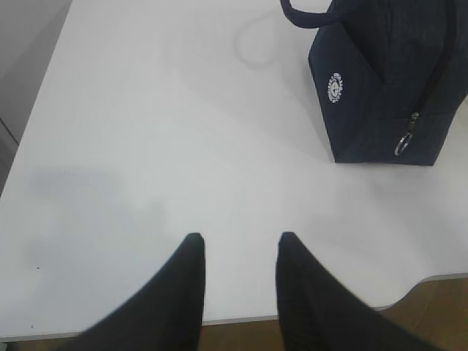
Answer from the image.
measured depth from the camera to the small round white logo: 410 mm
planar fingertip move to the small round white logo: right by 112 mm and up by 10 mm
